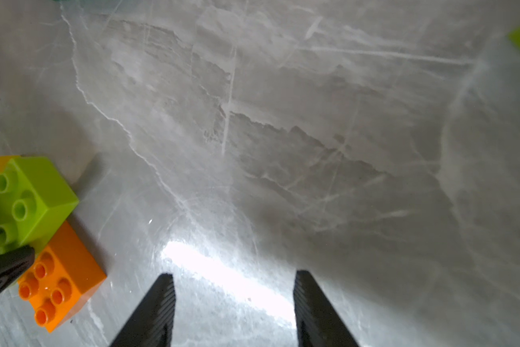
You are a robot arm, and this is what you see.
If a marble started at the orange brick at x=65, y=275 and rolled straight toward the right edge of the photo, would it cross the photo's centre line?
yes
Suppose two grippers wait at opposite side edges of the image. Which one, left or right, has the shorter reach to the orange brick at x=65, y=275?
left
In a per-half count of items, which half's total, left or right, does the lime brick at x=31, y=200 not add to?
right
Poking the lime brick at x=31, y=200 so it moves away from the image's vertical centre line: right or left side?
right
